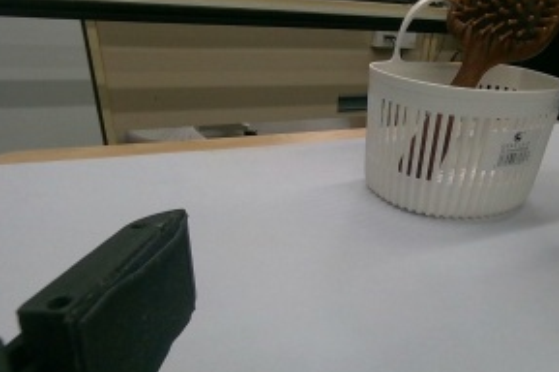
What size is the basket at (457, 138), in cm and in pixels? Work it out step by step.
Actual span ≈ 13.5 cm
Edges: (368, 124), (542, 152)
Span in pixels = √((542 - 368)² + (152 - 124)²) = 176 px
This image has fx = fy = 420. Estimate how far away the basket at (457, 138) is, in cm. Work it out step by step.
Distance = focal length · actual span / span in pixels = 420 · 13.5 / 176 = 32.2 cm
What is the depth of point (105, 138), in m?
1.292
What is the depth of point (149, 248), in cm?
7.3
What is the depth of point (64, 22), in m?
1.121
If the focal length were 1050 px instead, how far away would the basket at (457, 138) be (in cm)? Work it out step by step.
Distance = focal length · actual span / span in pixels = 1050 · 13.5 / 176 = 80.5 cm
